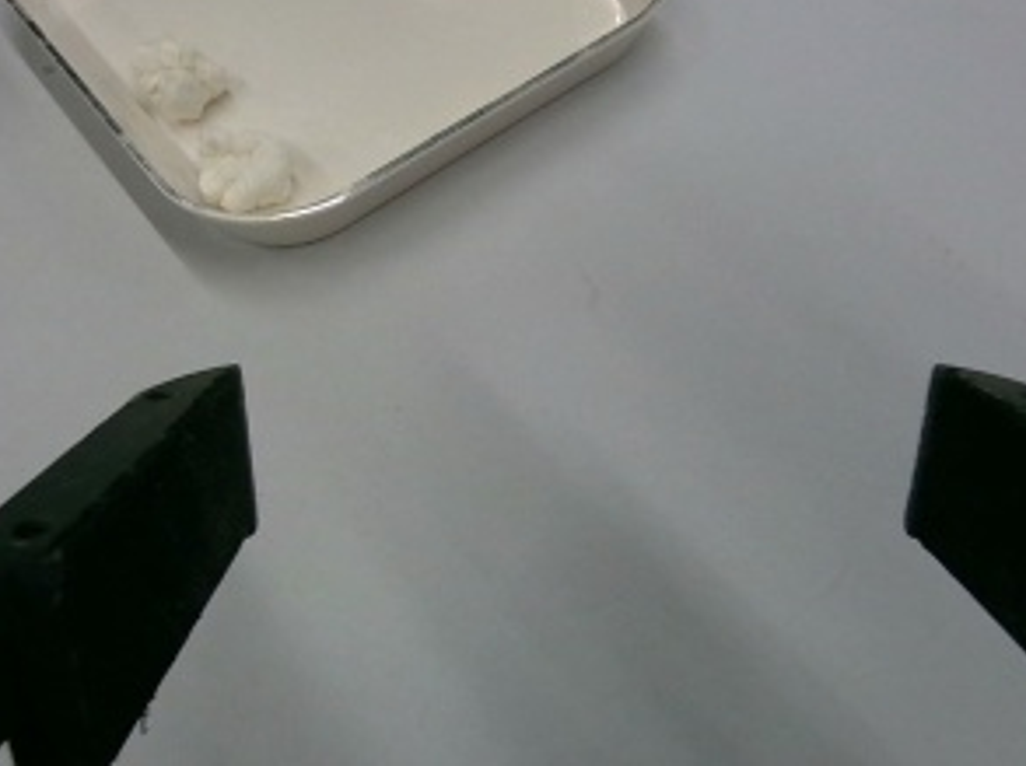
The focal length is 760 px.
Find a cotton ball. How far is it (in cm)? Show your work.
Location: (180, 78)
Edge pixels: (148, 109), (196, 54)
Size in pixels = sqrt((196 - 148)**2 + (109 - 54)**2) = 73 px
Physical size ~ 1.9 cm
Depth = focal length * physical size / size in pixels = 760 * 1.9 / 73 = 19.8 cm
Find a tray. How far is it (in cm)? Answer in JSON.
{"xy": [390, 57], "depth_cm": 21.1}
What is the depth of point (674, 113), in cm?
20.6
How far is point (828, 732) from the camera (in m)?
0.132
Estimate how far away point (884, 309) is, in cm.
17.7
